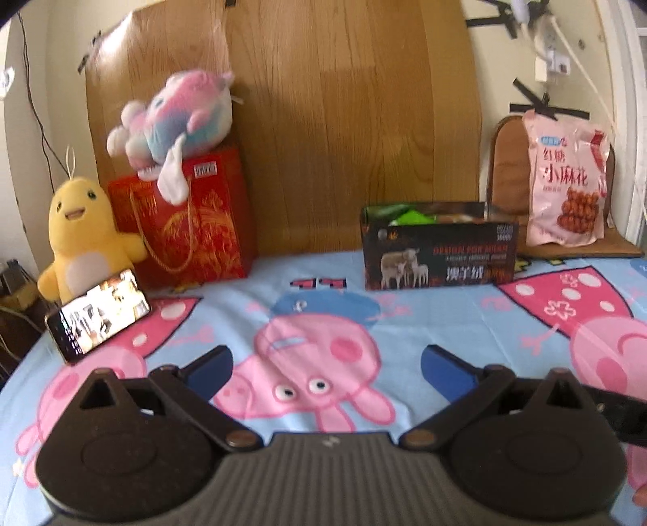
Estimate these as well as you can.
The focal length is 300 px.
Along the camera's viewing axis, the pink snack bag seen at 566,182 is 361 mm out.
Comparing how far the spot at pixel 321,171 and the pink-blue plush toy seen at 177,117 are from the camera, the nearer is the pink-blue plush toy seen at 177,117.
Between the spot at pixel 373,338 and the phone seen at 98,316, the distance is 348 mm.
